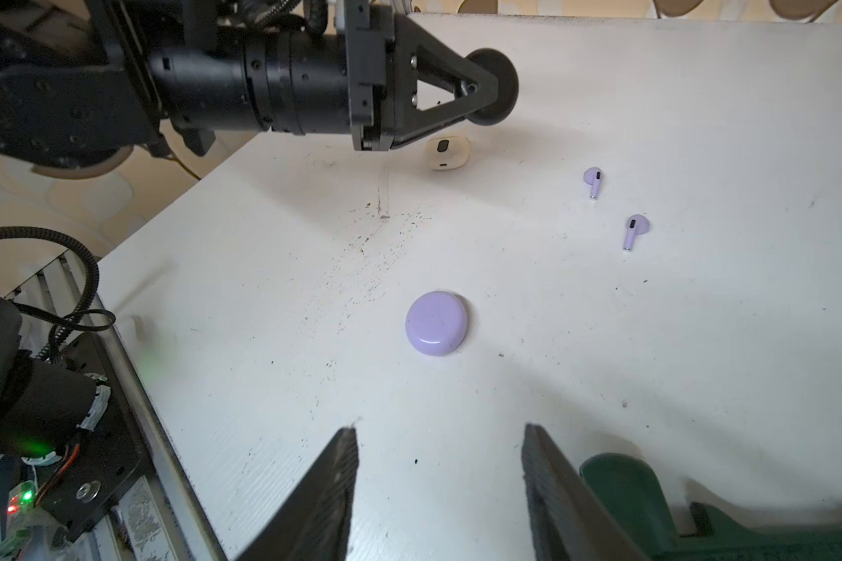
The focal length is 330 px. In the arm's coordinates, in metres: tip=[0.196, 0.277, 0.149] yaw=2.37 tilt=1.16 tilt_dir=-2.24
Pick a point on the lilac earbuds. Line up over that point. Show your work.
Lilac earbuds: at (594, 179)
Spot straight below the gripper: (489, 499)
Error right in the picture ≈ 0.121 m
Error up in the picture ≈ 0.225 m
Picture right, in the arm's axes = (cos(yaw), sin(yaw)) = (cos(2.37), sin(2.37)) = (-0.717, 0.697)
Picture up, in the arm's axes = (-sin(yaw), cos(yaw)) = (-0.697, -0.717)
Move = error right × picture right + error up × picture up = 0.121 × (-0.717, 0.697) + 0.225 × (-0.697, -0.717) = (-0.244, -0.077) m
New position = tip + move = (0.196, 0.277) + (-0.244, -0.077) = (-0.048, 0.200) m
Distance to move = √((-0.244)² + (-0.077)²) = 0.256 m
Already lined up (within 0.02 m)? 0.256 ≥ 0.02, so no
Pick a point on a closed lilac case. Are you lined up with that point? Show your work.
Closed lilac case: at (437, 322)
Spot straight below the gripper: (489, 499)
Error right in the picture ≈ -0.028 m
Error up in the picture ≈ 0.103 m
Picture right, in the arm's axes = (cos(yaw), sin(yaw)) = (cos(2.37), sin(2.37)) = (-0.717, 0.697)
Picture up, in the arm's axes = (-sin(yaw), cos(yaw)) = (-0.697, -0.717)
Move = error right × picture right + error up × picture up = -0.028 × (-0.717, 0.697) + 0.103 × (-0.697, -0.717) = (-0.052, -0.093) m
New position = tip + move = (0.196, 0.277) + (-0.052, -0.093) = (0.144, 0.184) m
Distance to move = √((-0.052)² + (-0.093)²) = 0.107 m
Lined up (within 0.02 m)? 0.107 ≥ 0.02, so no
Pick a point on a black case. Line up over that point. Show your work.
Black case: at (501, 85)
Spot straight below the gripper: (489, 499)
Error right in the picture ≈ 0.044 m
Error up in the picture ≈ 0.226 m
Picture right, in the arm's axes = (cos(yaw), sin(yaw)) = (cos(2.37), sin(2.37)) = (-0.717, 0.697)
Picture up, in the arm's axes = (-sin(yaw), cos(yaw)) = (-0.697, -0.717)
Move = error right × picture right + error up × picture up = 0.044 × (-0.717, 0.697) + 0.226 × (-0.697, -0.717) = (-0.189, -0.131) m
New position = tip + move = (0.196, 0.277) + (-0.189, -0.131) = (0.007, 0.146) m
Distance to move = √((-0.189)² + (-0.131)²) = 0.230 m
Already lined up (within 0.02 m)? 0.230 ≥ 0.02, so no
